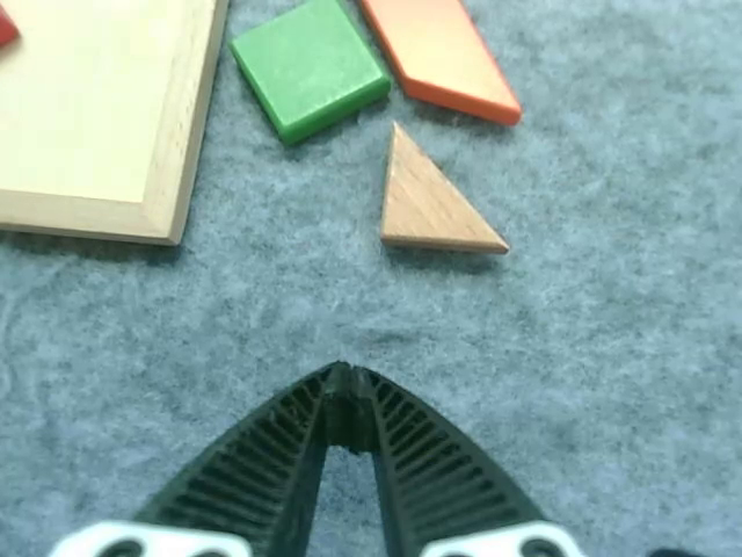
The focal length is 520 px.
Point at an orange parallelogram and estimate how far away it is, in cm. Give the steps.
Location: (446, 69)
Edge pixels: (402, 82), (481, 37)
Size in pixels = √((481 − 402)² + (82 − 37)²) = 91 px
Physical size ≈ 2.7 cm
Distance from the camera = focal length × physical size / size in pixels = 520 × 2.7 / 91 = 15.4 cm
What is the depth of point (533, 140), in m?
0.158
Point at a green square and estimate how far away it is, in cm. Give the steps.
Location: (313, 72)
Edge pixels: (257, 94), (361, 39)
Size in pixels = √((361 − 257)² + (94 − 39)²) = 118 px
Physical size ≈ 3.5 cm
Distance from the camera = focal length × physical size / size in pixels = 520 × 3.5 / 118 = 15.4 cm
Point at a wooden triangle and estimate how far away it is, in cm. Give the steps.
Location: (429, 214)
Edge pixels: (388, 244), (453, 184)
Size in pixels = √((453 − 388)² + (244 − 184)²) = 88 px
Physical size ≈ 2.5 cm
Distance from the camera = focal length × physical size / size in pixels = 520 × 2.5 / 88 = 14.8 cm
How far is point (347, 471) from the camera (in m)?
0.139
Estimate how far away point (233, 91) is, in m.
0.163
